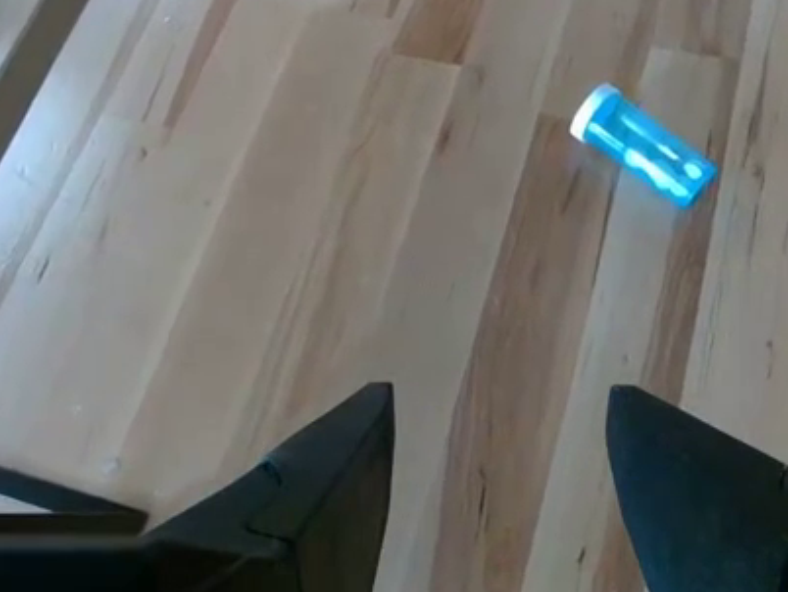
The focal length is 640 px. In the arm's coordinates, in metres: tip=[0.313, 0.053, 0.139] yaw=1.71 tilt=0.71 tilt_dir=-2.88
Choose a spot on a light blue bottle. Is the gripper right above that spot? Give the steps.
Light blue bottle: at (614, 126)
Where the gripper would land: (522, 488)
Offset right in the picture ≈ 0.046 m
Offset up in the picture ≈ 0.152 m
Picture right, in the arm's axes = (cos(yaw), sin(yaw)) = (cos(1.71), sin(1.71)) = (-0.139, 0.990)
Picture up, in the arm's axes = (-sin(yaw), cos(yaw)) = (-0.990, -0.139)
Move = offset right × picture right + offset up × picture up = 0.046 × (-0.139, 0.990) + 0.152 × (-0.990, -0.139) = (-0.157, 0.024) m
New position = tip + move = (0.313, 0.053) + (-0.157, 0.024) = (0.156, 0.077) m
Length of the move = √((-0.157)² + 0.024²) = 0.159 m
Lined up (within 0.02 m)? 0.159 ≥ 0.02, so no
